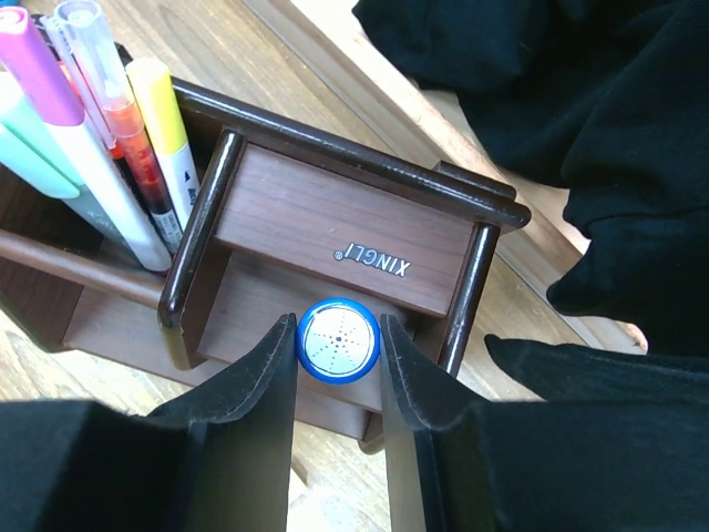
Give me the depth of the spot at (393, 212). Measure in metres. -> That's 0.167 metres.
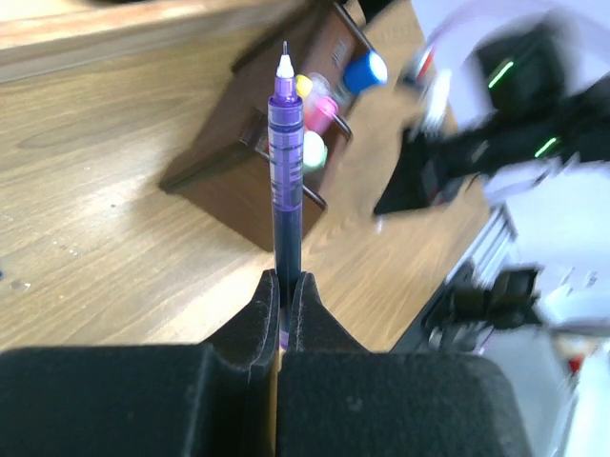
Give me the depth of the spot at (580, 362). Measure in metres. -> That's 1.027 metres.
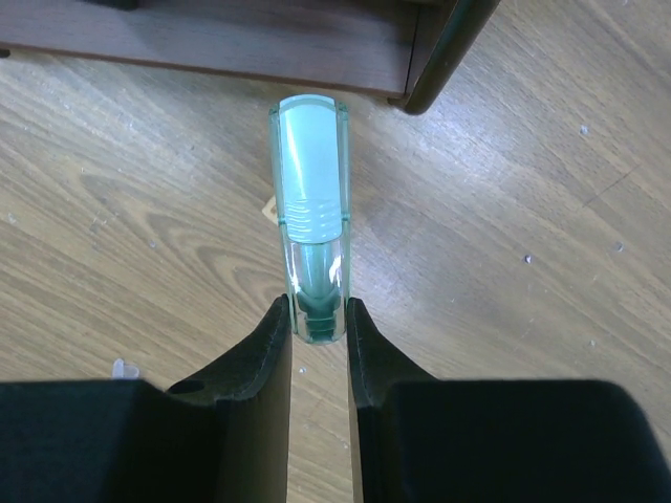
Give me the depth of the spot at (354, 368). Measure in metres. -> That's 0.085 metres.
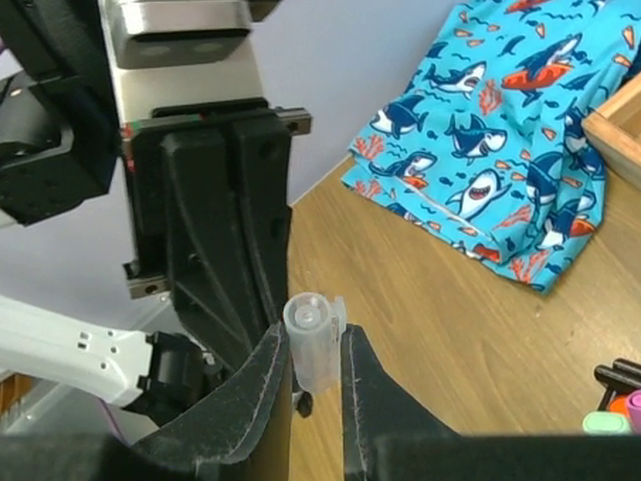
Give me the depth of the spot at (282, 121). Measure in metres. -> That's 0.236 metres.
